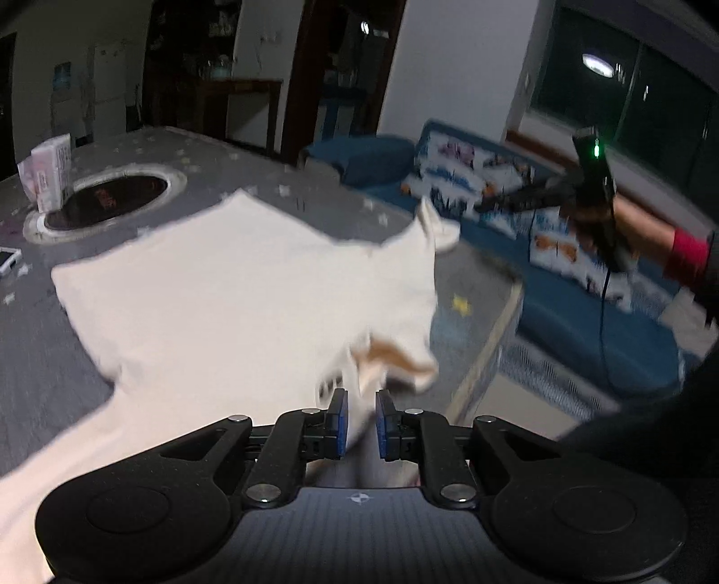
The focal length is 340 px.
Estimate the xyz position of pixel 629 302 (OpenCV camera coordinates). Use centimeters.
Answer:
(121.7, -6.1, 115.7)

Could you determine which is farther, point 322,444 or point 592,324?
point 592,324

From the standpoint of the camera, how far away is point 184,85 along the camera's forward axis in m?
1.659

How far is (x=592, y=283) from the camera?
1.197 metres

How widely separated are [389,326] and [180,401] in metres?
0.173

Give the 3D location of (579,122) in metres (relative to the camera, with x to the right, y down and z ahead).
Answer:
(1.508, -1.339, 1.652)

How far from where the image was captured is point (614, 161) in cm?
155.9

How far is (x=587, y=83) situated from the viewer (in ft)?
4.858

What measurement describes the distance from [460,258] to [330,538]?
0.415 m

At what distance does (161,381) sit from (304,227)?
10.07 inches

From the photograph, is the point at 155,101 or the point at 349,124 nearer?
the point at 155,101

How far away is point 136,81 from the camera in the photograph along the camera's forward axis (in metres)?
2.792

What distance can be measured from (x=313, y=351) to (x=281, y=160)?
2.691 m

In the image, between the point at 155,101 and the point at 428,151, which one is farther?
the point at 155,101

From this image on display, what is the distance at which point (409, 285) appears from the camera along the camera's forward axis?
0.329 meters

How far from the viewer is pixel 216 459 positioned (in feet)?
0.217

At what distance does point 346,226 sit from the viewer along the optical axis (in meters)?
0.431

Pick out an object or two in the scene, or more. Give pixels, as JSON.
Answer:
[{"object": "table", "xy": [54, 373]}]
